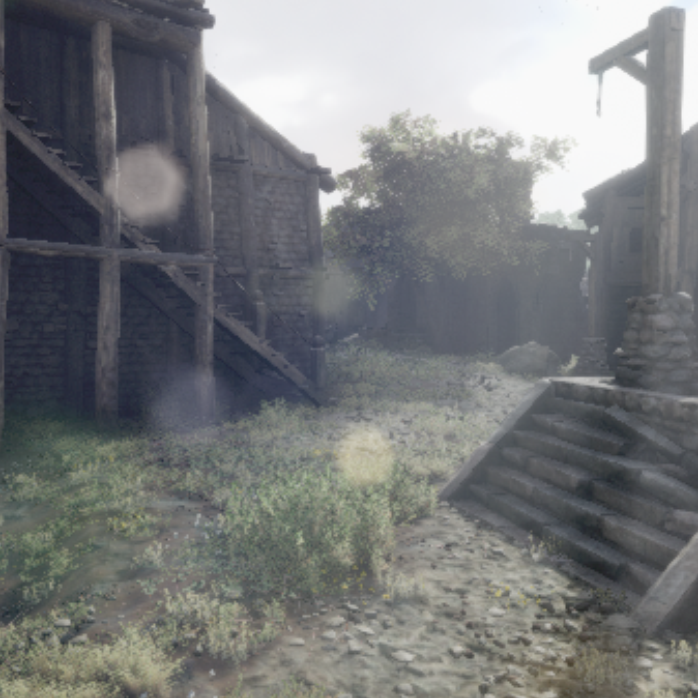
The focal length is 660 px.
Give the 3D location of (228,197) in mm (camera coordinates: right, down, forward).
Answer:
(-3375, -4164, 17882)

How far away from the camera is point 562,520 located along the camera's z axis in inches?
301

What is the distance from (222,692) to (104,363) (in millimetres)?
10007

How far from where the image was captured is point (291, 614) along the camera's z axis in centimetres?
559

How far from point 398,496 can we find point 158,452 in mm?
4820

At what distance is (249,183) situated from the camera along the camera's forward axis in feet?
59.5

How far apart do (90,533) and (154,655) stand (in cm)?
371

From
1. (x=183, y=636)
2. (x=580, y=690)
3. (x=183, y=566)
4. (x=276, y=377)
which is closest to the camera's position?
(x=580, y=690)

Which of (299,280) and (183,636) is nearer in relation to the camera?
(183,636)

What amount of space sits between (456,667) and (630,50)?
8.27 meters

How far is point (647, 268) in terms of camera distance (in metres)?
9.05

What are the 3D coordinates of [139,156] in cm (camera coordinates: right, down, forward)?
(-531, -485, 1606)

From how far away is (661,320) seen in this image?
28.7 feet

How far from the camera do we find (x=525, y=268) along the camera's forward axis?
34530 mm

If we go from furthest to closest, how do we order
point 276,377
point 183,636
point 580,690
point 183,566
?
point 276,377, point 183,566, point 183,636, point 580,690

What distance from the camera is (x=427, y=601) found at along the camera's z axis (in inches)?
235

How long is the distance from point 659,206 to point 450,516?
15.4 ft

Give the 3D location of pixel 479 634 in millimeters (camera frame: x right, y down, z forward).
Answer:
(985, 2238, 5393)

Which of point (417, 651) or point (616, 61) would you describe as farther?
point (616, 61)

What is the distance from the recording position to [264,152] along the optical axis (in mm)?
18691

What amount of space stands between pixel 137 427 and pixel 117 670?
9.54 metres

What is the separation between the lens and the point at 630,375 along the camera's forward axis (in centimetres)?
908
